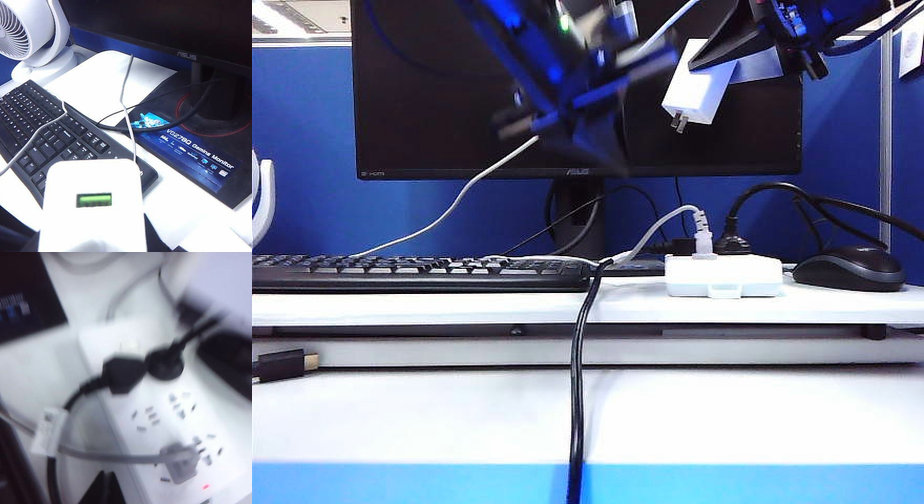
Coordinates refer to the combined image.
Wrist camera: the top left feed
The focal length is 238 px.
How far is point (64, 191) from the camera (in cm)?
8.7
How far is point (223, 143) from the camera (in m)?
0.350
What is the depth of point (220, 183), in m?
0.310
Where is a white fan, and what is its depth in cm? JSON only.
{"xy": [10, 29], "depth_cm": 60.9}
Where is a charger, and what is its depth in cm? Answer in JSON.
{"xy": [92, 207], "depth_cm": 8.5}
